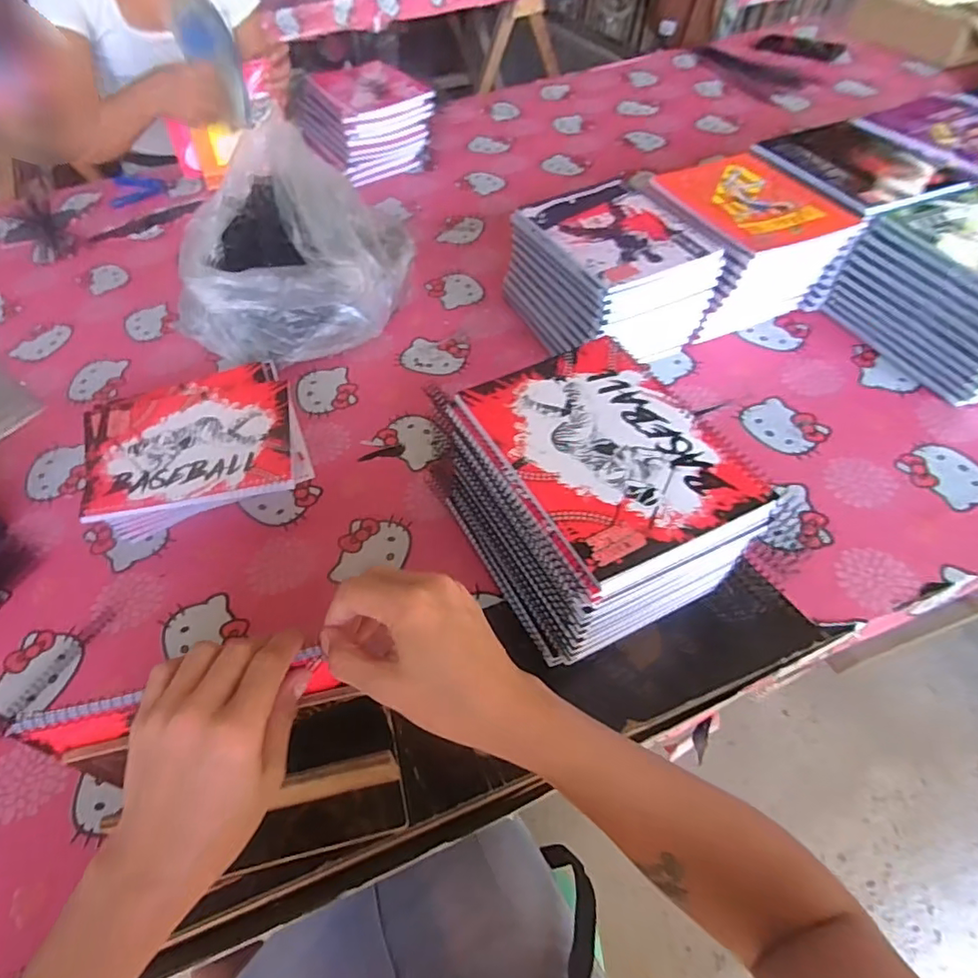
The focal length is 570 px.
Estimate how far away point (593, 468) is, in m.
0.424
